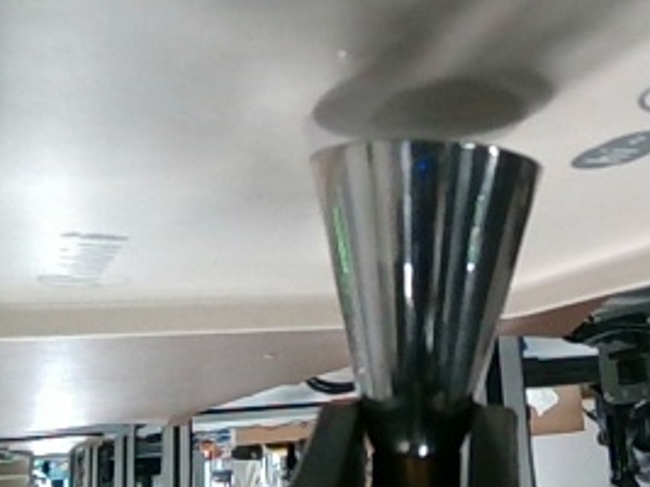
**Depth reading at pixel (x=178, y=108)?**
0.155 m from the camera.

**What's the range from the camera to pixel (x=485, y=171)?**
0.143 m or so.

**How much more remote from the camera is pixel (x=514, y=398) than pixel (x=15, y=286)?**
0.211 m behind.

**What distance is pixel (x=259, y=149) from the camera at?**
Depth: 0.179 m.

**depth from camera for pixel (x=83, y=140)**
Around 0.169 m.

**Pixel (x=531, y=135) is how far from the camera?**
Maybe 0.178 m.

